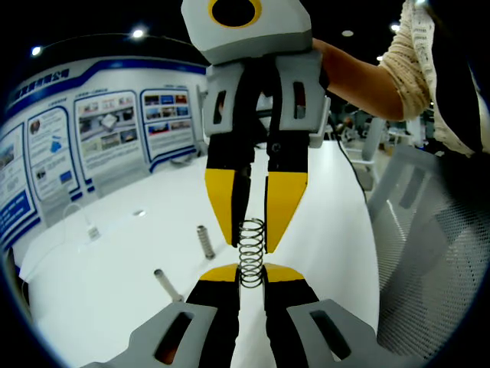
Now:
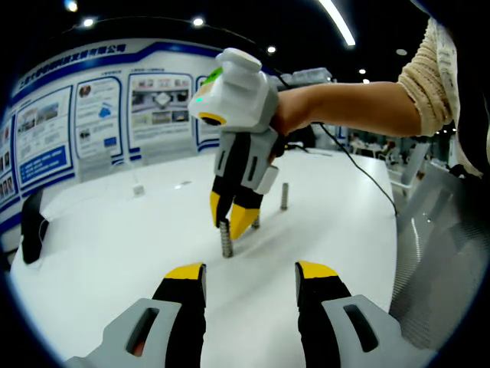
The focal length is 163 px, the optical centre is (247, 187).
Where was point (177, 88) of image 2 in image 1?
[121, 107]
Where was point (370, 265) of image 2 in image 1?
[349, 270]
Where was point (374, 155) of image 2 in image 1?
[329, 136]
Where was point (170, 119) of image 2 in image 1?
[119, 140]
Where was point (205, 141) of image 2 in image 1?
[157, 156]
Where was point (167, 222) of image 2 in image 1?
[126, 266]
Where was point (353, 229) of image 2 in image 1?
[322, 230]
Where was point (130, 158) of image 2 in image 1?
[87, 190]
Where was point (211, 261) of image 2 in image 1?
hidden
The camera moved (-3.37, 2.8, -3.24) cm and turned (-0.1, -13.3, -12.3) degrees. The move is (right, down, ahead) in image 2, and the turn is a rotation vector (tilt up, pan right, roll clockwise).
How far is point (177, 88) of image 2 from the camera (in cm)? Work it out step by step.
Match in image 1: (121, 107)
Lens distortion: too large to triangulate
Estimated depth: about 178.2 cm
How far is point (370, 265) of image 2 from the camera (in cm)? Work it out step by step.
Match in image 1: (349, 270)
Lens distortion: too large to triangulate
Estimated depth: about 16.4 cm
